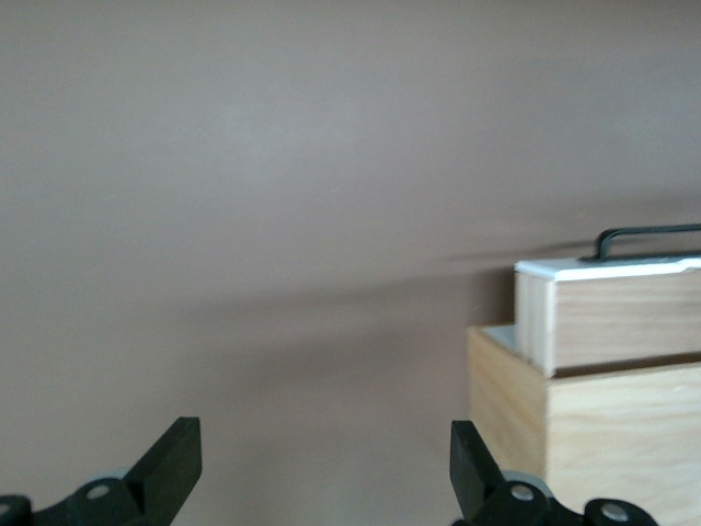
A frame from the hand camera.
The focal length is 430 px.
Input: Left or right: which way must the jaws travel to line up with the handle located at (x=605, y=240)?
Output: right
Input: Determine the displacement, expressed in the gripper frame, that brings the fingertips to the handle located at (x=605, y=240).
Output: right by 11.4 in; up by 2.6 in; forward by 12.3 in
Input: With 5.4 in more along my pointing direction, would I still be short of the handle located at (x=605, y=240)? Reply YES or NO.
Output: YES
